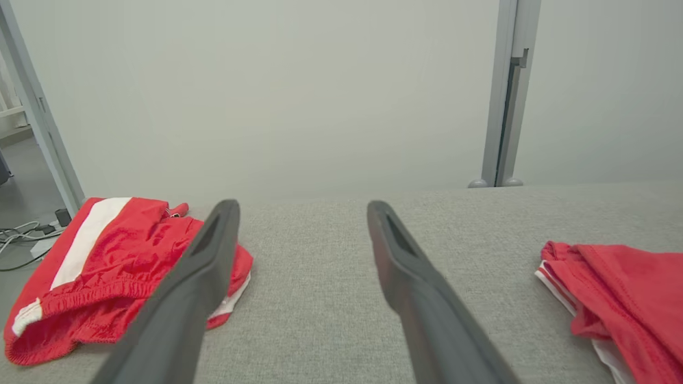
How far away does the point at (x=618, y=361) sit from the point where this was shot? Roughly is fine. 0.21m
What's the depth to the point at (x=440, y=88)? Roughly is fine. 0.67m
Please tell me whether the point at (x=675, y=28) or the point at (x=573, y=281) is farther from the camera. The point at (x=675, y=28)
